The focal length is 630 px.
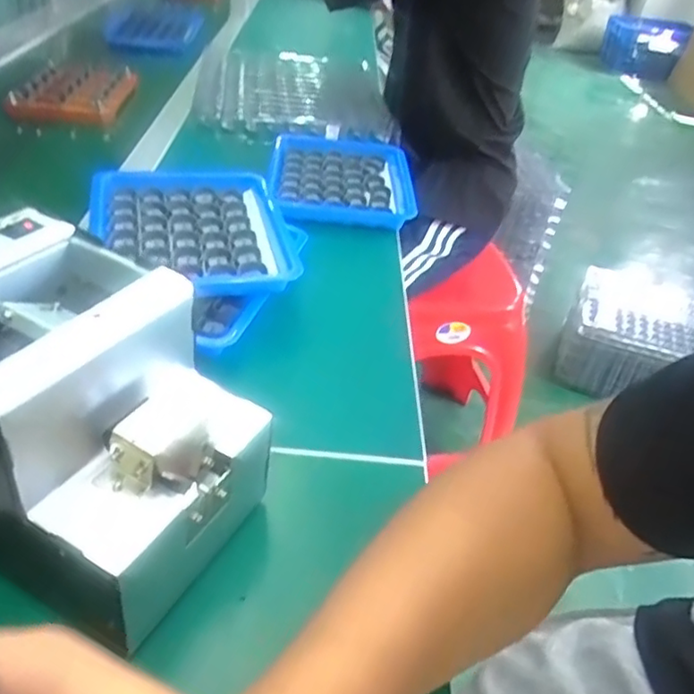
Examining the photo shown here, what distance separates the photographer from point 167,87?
140.1cm

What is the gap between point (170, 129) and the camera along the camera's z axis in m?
0.90

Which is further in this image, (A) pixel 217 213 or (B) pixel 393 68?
(B) pixel 393 68

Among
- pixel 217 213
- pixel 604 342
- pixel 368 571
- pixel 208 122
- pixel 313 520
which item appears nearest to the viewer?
pixel 368 571

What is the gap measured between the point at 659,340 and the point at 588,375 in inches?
7.87

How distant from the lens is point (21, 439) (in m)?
0.33

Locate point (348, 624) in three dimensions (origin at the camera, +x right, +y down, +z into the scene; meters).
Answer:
(0.001, 0.104, 0.238)

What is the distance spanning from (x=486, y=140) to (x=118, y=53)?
805mm

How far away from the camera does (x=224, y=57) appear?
4.034ft

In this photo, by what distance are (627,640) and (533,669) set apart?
0.225 ft

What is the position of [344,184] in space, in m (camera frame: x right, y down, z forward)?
(-0.003, -0.208, 0.811)

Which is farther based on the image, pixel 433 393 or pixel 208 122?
pixel 433 393

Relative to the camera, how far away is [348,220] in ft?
2.35

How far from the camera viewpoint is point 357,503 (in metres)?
0.43

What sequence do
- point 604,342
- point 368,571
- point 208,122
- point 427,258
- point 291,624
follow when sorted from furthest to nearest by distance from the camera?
point 604,342
point 427,258
point 208,122
point 291,624
point 368,571

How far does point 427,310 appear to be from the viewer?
1.08m

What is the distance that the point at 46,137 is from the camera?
97.3 centimetres

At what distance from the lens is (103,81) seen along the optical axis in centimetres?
101.6

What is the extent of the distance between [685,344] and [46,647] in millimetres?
1772

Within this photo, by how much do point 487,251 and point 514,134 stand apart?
19.5 cm

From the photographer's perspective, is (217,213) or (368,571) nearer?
(368,571)

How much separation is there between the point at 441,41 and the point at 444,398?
3.014 feet

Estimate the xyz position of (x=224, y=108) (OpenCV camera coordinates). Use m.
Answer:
(-0.193, -0.373, 0.993)
